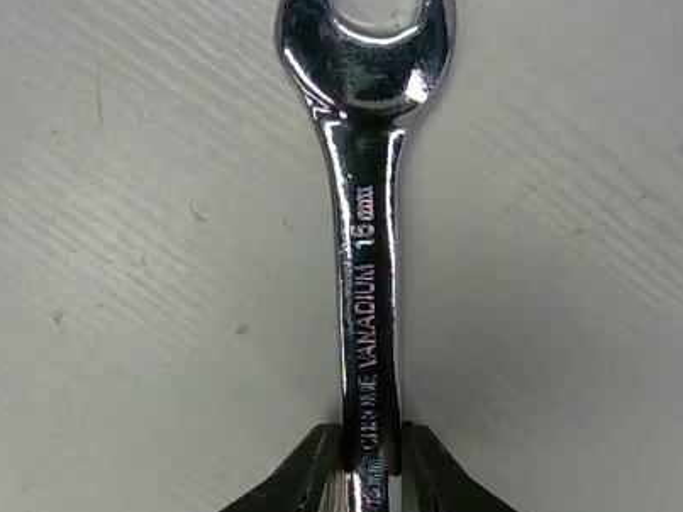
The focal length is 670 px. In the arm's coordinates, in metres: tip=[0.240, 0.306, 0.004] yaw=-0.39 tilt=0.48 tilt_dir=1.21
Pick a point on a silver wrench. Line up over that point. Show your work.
Silver wrench: at (368, 246)
Going straight down, the gripper lands at: (368, 438)
Offset right in the picture: about 0.000 m
Offset up in the picture: about 0.044 m
Picture right, in the arm's axes = (cos(yaw), sin(yaw)) = (cos(-0.39), sin(-0.39)) = (0.925, -0.380)
Picture up, in the arm's axes = (-sin(yaw), cos(yaw)) = (0.380, 0.925)
Move = offset right * picture right + offset up * picture up = 0.000 * (0.925, -0.380) + 0.044 * (0.380, 0.925) = (0.017, 0.041) m
New position = tip + move = (0.240, 0.306) + (0.017, 0.041) = (0.257, 0.347) m
Length of the move = sqrt(0.017^2 + 0.041^2) = 0.044 m
Lined up already (within 0.02 m)? 0.044 >= 0.02, so no
